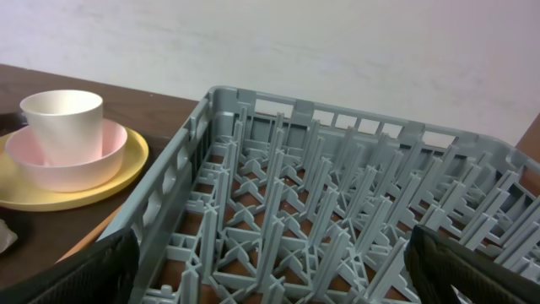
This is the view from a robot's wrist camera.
Depth check: which is nearer the camera, the spot at (310, 203) or the spot at (451, 279)?
the spot at (451, 279)
please estimate depth for the spot at (465, 177)
(in mm)
447 millimetres
Please compute the straight-line distance between the spot at (310, 203) and the spot at (451, 279). (in mm)
275 millimetres
What is the distance between the camera and the spot at (157, 24), in mm?
530 millimetres
Camera-to-spot at (247, 163) range, in mm?
406 millimetres
